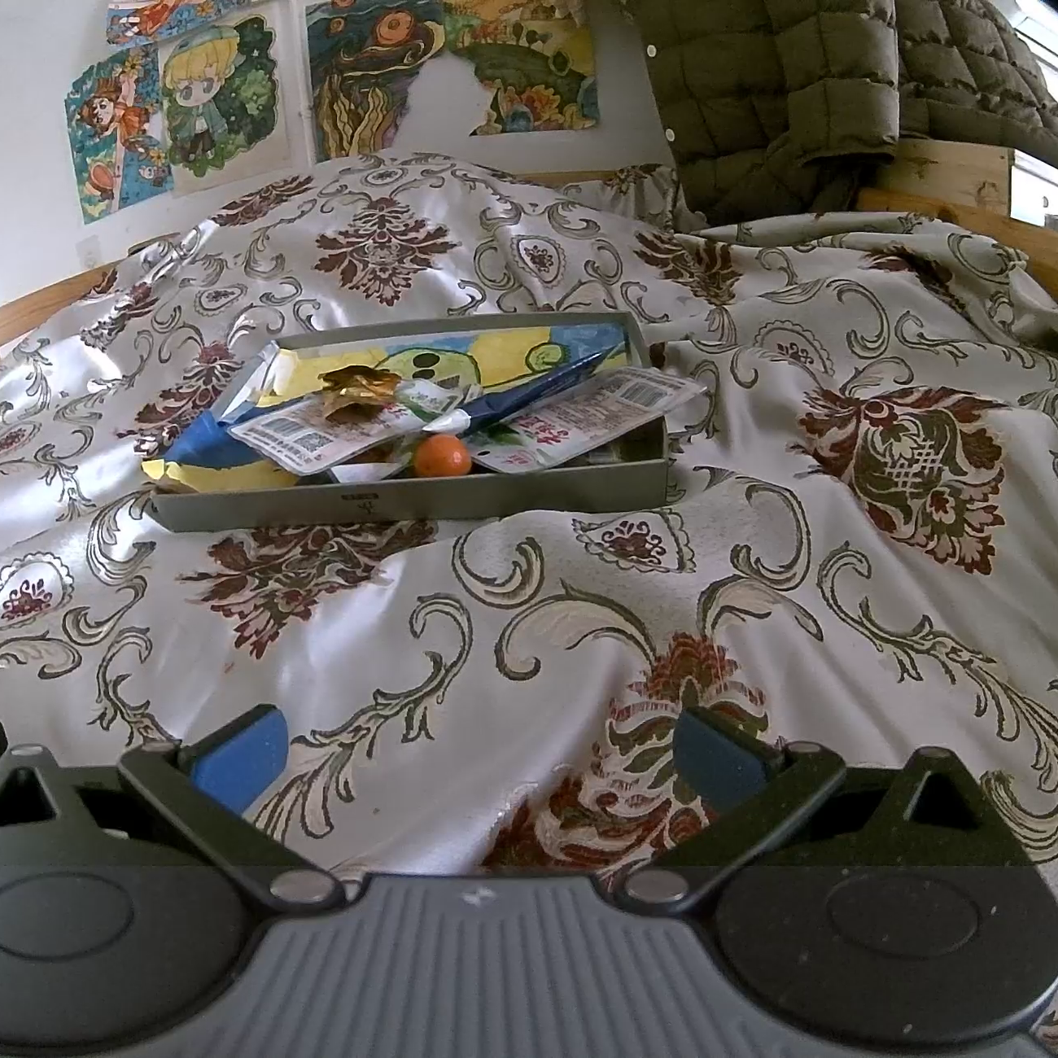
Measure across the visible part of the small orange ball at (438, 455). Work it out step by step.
True size ≈ 3.4 cm
Endpoints: (412, 456), (469, 454)
Size in pixels = √((469 - 412)² + (456 - 454)²) = 57 px
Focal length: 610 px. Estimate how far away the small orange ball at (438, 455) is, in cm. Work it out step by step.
Depth = focal length × true size / size in pixels = 610 × 3.4 / 57 = 36.4 cm
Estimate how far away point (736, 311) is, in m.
0.463
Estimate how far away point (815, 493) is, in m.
0.282
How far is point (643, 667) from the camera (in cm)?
24.1
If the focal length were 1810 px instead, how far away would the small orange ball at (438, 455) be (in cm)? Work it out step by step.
Depth = focal length × true size / size in pixels = 1810 × 3.4 / 57 = 108.0 cm
